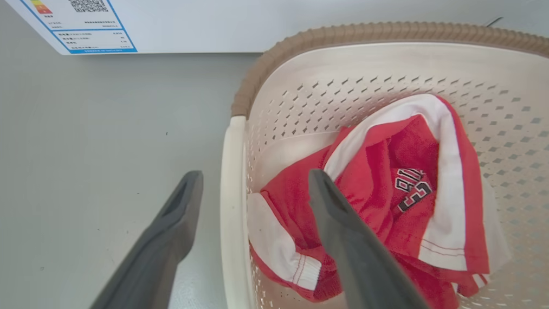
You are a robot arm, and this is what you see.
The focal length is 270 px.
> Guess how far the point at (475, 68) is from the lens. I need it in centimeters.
From the lens, the point at (475, 68) is about 22.4 centimeters away.
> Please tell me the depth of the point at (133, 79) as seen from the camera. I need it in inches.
Along the camera's viewing axis, the point at (133, 79) is 11.5 inches out.
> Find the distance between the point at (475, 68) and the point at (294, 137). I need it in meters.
The distance of the point at (475, 68) from the point at (294, 137) is about 0.167 meters.
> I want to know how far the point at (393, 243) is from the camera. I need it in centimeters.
The point at (393, 243) appears at a camera distance of 22.6 centimeters.
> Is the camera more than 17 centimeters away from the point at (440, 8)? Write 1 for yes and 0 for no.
1
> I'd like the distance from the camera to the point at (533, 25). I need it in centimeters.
Relative to the camera, the point at (533, 25) sits at a depth of 27.7 centimeters.
